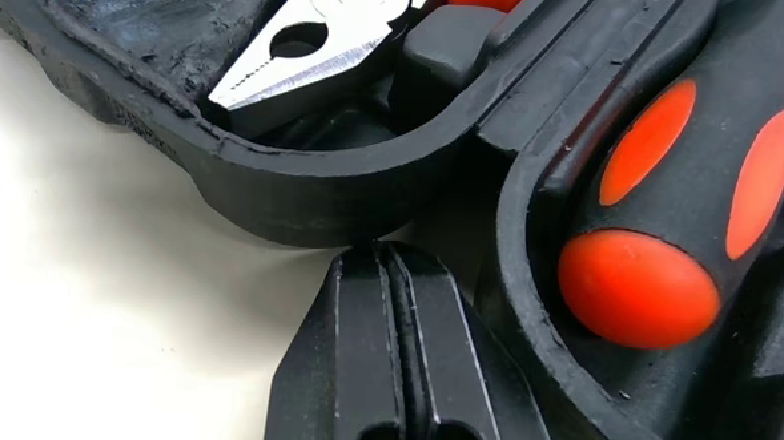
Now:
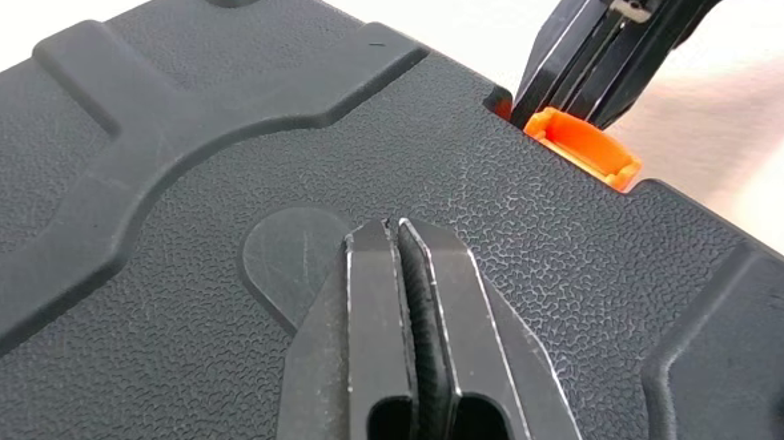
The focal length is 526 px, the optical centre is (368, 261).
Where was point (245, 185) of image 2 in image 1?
out of view
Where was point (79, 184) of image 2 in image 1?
out of view
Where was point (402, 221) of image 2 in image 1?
moved
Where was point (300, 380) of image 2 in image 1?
moved
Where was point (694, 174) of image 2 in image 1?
out of view
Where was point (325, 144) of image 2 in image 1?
out of view
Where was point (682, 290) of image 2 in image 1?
out of view
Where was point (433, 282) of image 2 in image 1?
moved
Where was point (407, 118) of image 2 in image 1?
out of view
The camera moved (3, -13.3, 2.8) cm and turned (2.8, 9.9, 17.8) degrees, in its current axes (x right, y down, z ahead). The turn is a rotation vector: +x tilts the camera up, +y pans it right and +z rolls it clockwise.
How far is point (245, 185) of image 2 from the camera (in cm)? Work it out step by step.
Match in image 1: out of view, so can't triangulate
Depth by eye: about 12.5 cm
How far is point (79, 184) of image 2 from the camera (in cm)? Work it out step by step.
Match in image 1: out of view, so can't triangulate
Depth by eye: about 12.6 cm
